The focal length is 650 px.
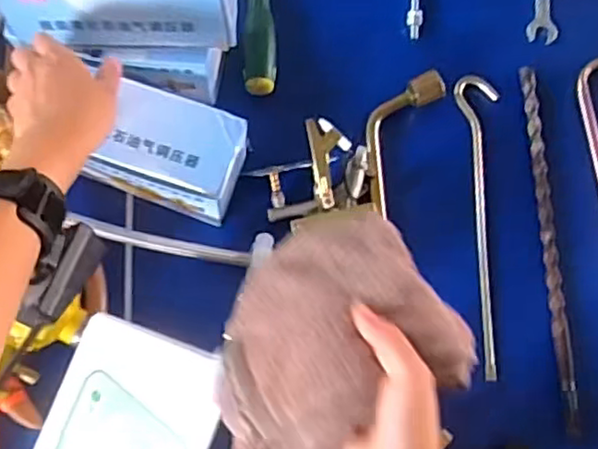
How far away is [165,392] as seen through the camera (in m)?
0.49

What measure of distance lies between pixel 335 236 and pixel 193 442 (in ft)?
0.65

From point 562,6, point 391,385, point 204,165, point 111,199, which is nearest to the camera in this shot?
point 391,385

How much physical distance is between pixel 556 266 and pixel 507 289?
53 millimetres

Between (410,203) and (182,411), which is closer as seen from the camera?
(182,411)

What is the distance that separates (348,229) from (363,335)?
7.6 cm

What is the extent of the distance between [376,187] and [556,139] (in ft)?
0.58

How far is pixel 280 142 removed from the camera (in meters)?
0.63

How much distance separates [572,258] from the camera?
616mm

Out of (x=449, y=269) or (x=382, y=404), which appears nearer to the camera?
(x=382, y=404)

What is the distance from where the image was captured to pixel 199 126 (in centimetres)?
54.9

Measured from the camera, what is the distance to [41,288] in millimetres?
386

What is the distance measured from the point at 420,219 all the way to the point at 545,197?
0.379 ft

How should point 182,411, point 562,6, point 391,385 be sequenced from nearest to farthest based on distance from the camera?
point 391,385 < point 182,411 < point 562,6

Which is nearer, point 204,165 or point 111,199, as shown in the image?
point 204,165

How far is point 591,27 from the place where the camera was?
667 millimetres

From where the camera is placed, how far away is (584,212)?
0.62 m

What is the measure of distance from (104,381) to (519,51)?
0.49 metres

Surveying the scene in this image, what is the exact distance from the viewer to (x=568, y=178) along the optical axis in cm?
63.0

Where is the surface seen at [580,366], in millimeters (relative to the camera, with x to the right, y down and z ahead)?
(251, 128, 591)

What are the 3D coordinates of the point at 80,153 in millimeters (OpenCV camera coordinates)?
(-141, -45, 416)

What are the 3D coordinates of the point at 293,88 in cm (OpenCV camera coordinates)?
(-0.7, -12.9, 64.1)

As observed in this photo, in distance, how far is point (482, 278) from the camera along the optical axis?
1.997ft
